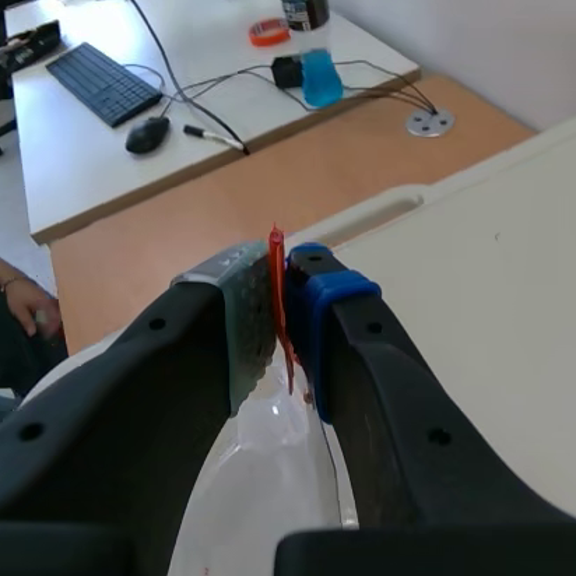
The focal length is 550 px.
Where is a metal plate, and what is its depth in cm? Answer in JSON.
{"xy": [425, 125], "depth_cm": 86.2}
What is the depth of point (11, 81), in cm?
127.0
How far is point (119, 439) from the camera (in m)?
0.072
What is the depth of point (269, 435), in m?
0.216
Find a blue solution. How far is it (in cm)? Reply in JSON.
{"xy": [322, 85], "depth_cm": 92.4}
